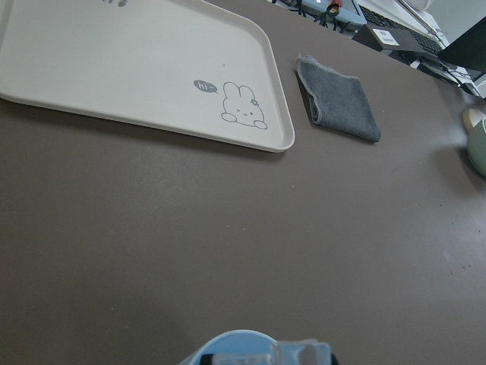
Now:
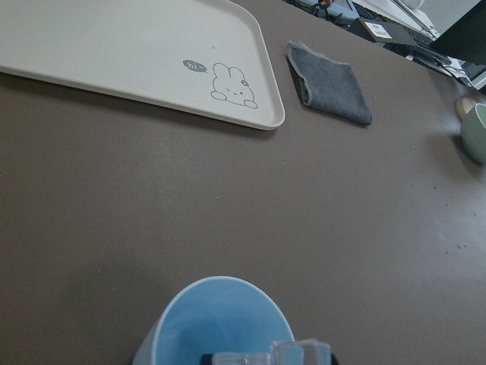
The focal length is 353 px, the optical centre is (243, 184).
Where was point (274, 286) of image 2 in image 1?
[284, 316]
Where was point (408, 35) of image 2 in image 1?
[414, 40]
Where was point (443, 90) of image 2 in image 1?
[449, 101]
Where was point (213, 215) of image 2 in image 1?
[224, 244]
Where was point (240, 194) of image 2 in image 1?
[250, 221]
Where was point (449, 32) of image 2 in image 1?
[455, 44]
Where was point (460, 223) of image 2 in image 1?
[465, 242]
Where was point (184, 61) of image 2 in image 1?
[195, 82]
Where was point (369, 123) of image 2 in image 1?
[377, 140]
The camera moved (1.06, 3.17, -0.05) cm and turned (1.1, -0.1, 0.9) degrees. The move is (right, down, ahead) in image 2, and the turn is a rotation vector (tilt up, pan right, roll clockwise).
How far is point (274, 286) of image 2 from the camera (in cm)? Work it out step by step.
Match in image 1: (284, 316)
Lens distortion: small
Without the rotation = (284, 316) rotated by (-1.1, 0.1, -0.9) degrees = (287, 323)
Parallax in y = 323 - 286 = 37 px
Pixels from centre = 323 - 184 = 139 px
Depth = (focal length × move down - pixels from centre × move ahead) / parallax = (353 × 3.17 - 139 × (-0.05)) / 37 = (1119.01 - (-6.95)) / 37 = 1125.96 / 37 = 30.4 cm
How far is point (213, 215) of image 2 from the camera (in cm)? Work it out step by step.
Match in image 1: (224, 244)
Lens distortion: small
Without the rotation = (224, 244) rotated by (-1.1, 0.1, -0.9) degrees = (226, 251)
Parallax in y = 251 - 215 = 36 px
Pixels from centre = 251 - 184 = 67 px
Depth = (focal length × move down - pixels from centre × move ahead) / parallax = (353 × 3.17 - 67 × (-0.05)) / 36 = (1119.01 - (-3.35)) / 36 = 1122.36 / 36 = 31.2 cm
